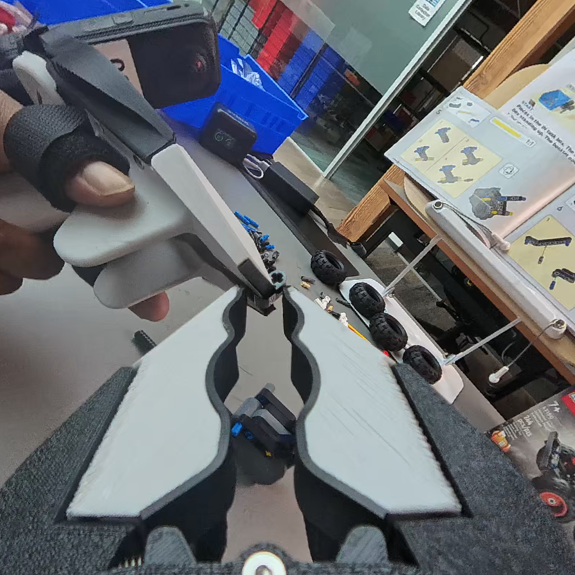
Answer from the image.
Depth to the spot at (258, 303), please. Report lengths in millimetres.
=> 149 mm
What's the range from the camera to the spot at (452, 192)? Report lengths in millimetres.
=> 500 mm
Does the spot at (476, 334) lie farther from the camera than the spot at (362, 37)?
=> No
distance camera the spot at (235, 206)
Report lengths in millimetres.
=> 538 mm
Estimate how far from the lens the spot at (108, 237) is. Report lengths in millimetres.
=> 140 mm
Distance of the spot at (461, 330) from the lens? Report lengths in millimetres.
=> 2350 mm
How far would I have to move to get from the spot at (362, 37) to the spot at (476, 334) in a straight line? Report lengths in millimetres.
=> 3422 mm
